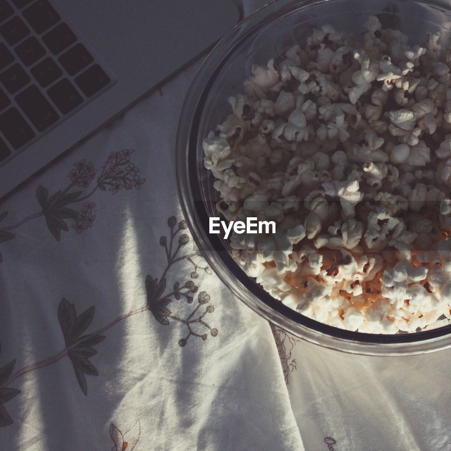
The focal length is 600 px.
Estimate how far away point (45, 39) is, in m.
0.396
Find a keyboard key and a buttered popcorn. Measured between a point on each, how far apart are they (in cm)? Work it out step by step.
Keyboard key: pixel (36, 108), depth ≈ 39.1 cm
Buttered popcorn: pixel (374, 178), depth ≈ 31.8 cm
Gap in the image plane ≈ 21.5 cm
Depth gap = 39.1 − 31.8 = 7.3 cm
Distance = √(gap in the image plane² + depth gap²) = √(21.5² + 7.3²) = 22.7 cm
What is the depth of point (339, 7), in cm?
38.0
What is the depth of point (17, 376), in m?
0.374
